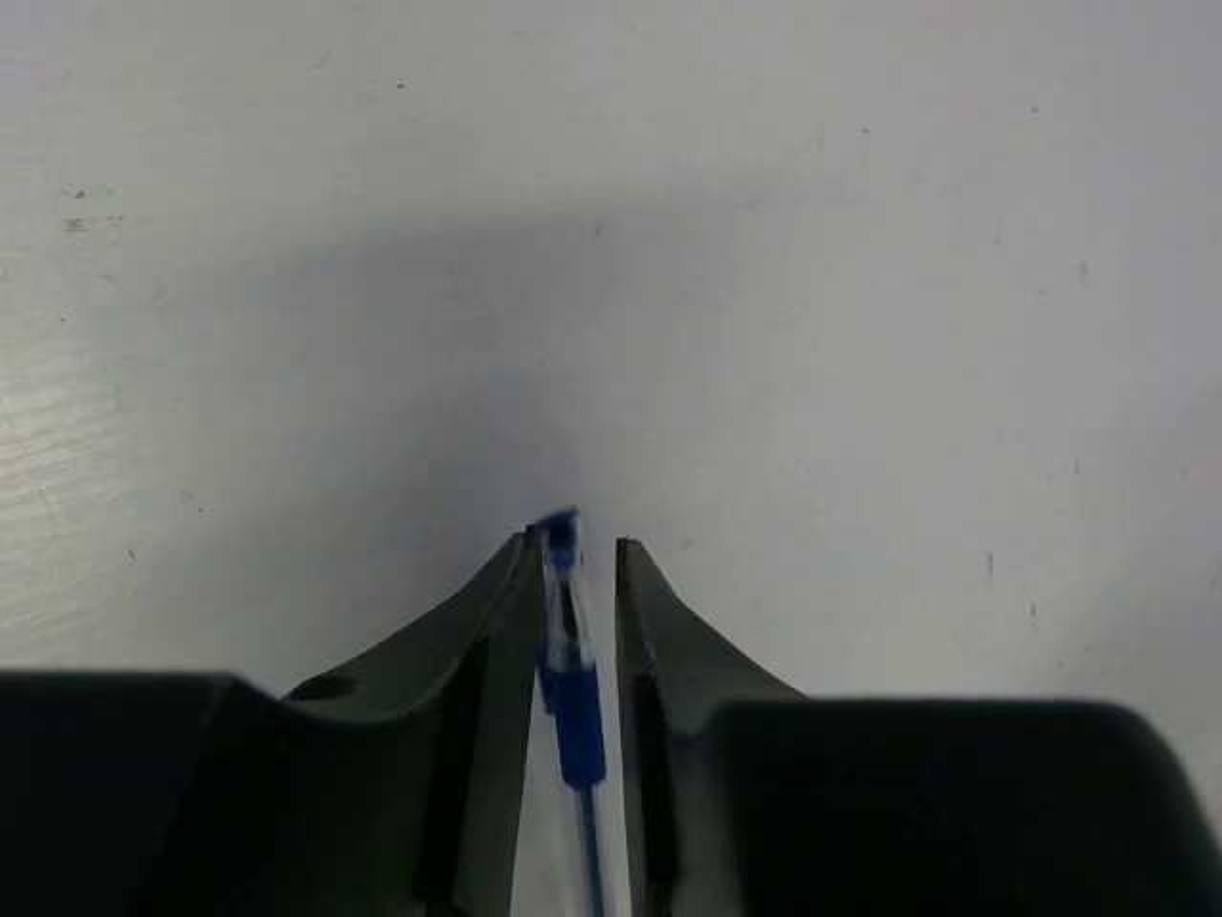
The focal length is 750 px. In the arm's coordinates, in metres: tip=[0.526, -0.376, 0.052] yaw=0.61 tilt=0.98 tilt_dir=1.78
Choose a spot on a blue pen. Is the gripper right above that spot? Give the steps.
Blue pen: pixel (571, 673)
Where the gripper would land: (521, 538)
Offset right in the picture ≈ 0.013 m
Offset up in the picture ≈ -0.034 m
Picture right, in the arm's axes = (cos(yaw), sin(yaw)) = (cos(0.61), sin(0.61)) = (0.820, 0.573)
Picture up, in the arm's axes = (-sin(yaw), cos(yaw)) = (-0.573, 0.820)
Move = offset right × picture right + offset up × picture up = 0.013 × (0.820, 0.573) + (-0.034) × (-0.573, 0.820) = (0.030, -0.020) m
New position = tip + move = (0.526, -0.376) + (0.030, -0.020) = (0.556, -0.396) m
Distance to move = √(0.030² + (-0.020)²) = 0.036 m
Lined up (within 0.02 m)? 0.036 ≥ 0.02, so no
